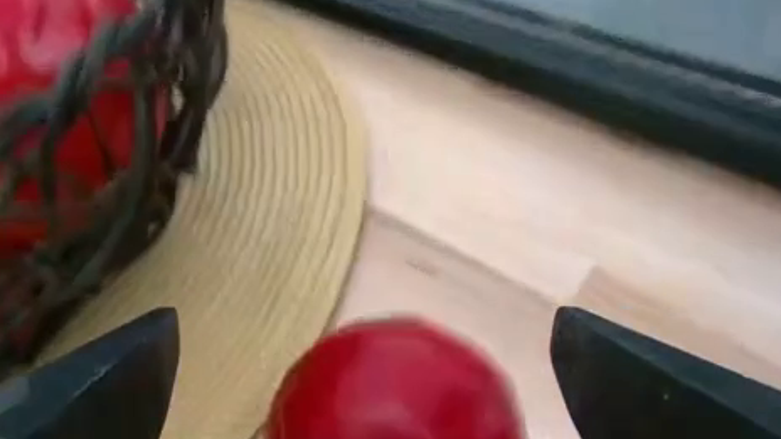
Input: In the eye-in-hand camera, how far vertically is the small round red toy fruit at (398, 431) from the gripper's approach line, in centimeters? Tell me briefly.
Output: About 2.3cm down.
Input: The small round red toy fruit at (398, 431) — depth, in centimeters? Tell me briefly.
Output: Roughly 11.6cm from the viewpoint.
